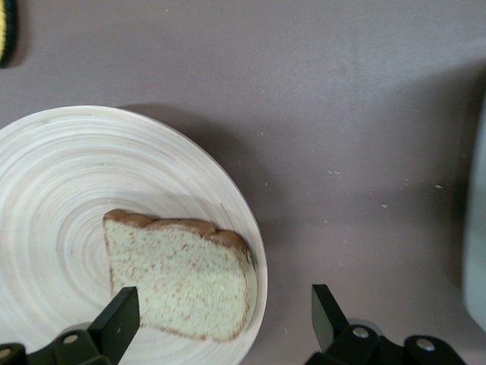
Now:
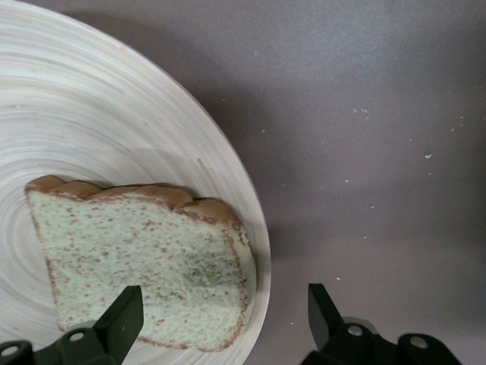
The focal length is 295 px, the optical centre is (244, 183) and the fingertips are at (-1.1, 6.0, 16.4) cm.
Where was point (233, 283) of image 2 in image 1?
[241, 290]
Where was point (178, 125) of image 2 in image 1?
[209, 181]
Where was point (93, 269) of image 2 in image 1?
[142, 277]
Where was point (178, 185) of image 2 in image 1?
[205, 220]
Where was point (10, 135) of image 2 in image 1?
[96, 182]
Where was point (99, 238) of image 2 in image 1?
[149, 254]
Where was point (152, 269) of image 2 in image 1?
[184, 278]
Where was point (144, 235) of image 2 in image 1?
[181, 254]
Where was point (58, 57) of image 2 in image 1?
[137, 138]
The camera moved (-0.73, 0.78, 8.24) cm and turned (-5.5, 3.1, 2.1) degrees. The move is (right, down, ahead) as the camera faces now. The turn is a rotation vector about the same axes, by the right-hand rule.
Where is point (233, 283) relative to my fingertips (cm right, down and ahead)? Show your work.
In image 1: (241, 290)
Lens distortion: small
Corrected for the turn = (241, 290) rotated by (5.5, -3.1, -2.1) degrees = (229, 259)
Disparity in y = 259 - 283 = -24 px
Pixels from centre = 259 - 183 = 76 px
Depth = (focal length * move down - pixels from centre * move ahead) / disparity = (295 * 0.78 - 76 * 8.24) / (-24) = (230.1 - 626.24) / (-24) = -396.14 / (-24) = 16.5 cm
Right of the camera = (x - centre x) * depth / focal length = (233 - 244) * 16.5 / 295 = -0.6 cm
Down from the camera = (y - centre y) * depth / focal length = (283 - 183) * 16.5 / 295 = 5.6 cm
From the fingertips = (right, down, depth) - fingertips = (-0.6, 5.6, 16.5) - (-1.1, 6.0, 16.4) = (0.5, -0.4, 0.1) cm
Would the fingertips close on that exact spot? yes
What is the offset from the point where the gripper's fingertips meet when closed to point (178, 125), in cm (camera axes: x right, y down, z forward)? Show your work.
In image 1: (209, 181)
Lens distortion: small
Corrected for the turn = (209, 181) rotated by (5.5, -3.1, -2.1) degrees = (192, 154)
Disparity in y = 154 - 125 = 29 px
Pixels from centre = 154 - 183 = -29 px
Depth = (focal length * move down - pixels from centre * move ahead) / disparity = (295 * 0.78 - (-29) * 8.24) / 29 = (230.1 - (-238.96)) / 29 = 469.06 / 29 = 16.2 cm
Right of the camera = (x - centre x) * depth / focal length = (178 - 244) * 16.2 / 295 = -3.6 cm
Down from the camera = (y - centre y) * depth / focal length = (125 - 183) * 16.2 / 295 = -3.2 cm
From the fingertips = (right, down, depth) - fingertips = (-3.6, -3.2, 16.2) - (-1.1, 6.0, 16.4) = (-2.5, -9.2, -0.2) cm
Would the fingertips close on that exact spot? no
